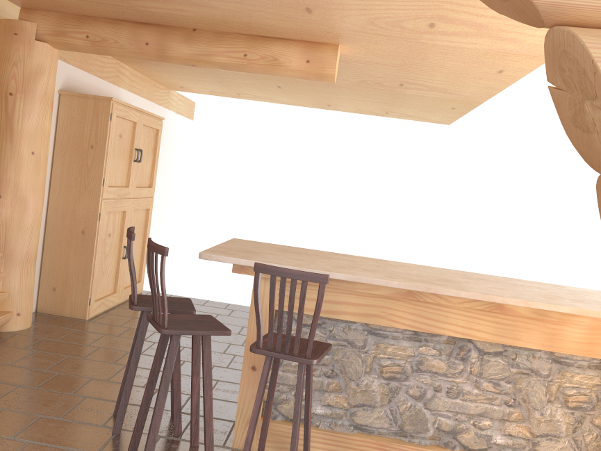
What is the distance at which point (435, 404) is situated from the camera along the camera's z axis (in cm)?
395

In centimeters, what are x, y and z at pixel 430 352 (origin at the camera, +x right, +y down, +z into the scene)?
(83, 81, 394)

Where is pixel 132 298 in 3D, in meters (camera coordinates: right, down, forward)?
(-1.11, 0.48, 4.04)

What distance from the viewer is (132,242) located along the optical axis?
3857 mm

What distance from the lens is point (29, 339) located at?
224 inches

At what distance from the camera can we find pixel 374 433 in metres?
4.03

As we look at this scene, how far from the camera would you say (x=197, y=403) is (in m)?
3.90

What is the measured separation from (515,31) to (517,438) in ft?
9.11

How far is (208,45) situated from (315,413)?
11.1ft

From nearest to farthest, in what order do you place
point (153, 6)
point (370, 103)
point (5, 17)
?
point (153, 6)
point (5, 17)
point (370, 103)

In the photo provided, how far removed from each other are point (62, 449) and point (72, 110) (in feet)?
13.0

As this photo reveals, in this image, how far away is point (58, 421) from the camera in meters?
4.05

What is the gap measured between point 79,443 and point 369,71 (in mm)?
4559

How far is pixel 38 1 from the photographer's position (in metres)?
5.34

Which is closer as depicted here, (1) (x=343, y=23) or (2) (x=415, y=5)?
(2) (x=415, y=5)

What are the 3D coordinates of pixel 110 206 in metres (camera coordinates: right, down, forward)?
(-2.11, -0.22, 6.81)

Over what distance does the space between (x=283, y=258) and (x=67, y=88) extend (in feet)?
13.0

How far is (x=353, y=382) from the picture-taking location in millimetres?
3976

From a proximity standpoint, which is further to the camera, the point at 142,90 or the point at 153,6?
the point at 142,90

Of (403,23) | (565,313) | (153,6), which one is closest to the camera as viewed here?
(565,313)

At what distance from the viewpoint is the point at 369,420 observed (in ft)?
13.1

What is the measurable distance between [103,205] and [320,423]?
3.75 metres

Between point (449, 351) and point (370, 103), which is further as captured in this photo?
point (370, 103)
